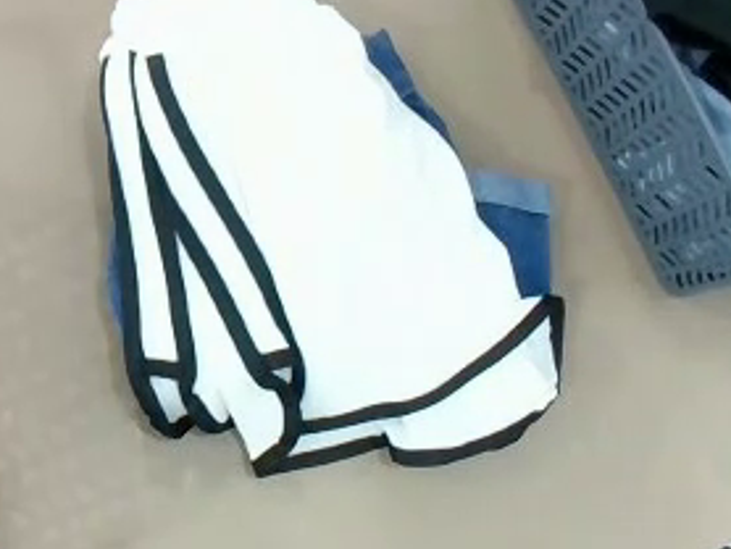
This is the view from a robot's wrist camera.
1. Camera-to-surface at column 209, row 179 range (centimeters)?
46.9 cm
2. Is the surface at column 598, row 224 nearer to the camera than the surface at column 188, row 187, or the other way round?
the surface at column 188, row 187
3. Camera distance of the surface at column 606, row 437 (centimeters)?
58.2 cm
4. What's the z-distance of the surface at column 132, row 382 from the camera (centimeters)?
47.1 cm
5. Give the depth of the surface at column 485, row 371 relative to the camera. I need it in centimeters.
51.8 cm
6. the depth at the surface at column 227, row 216 (centimeters)?
47.2 cm
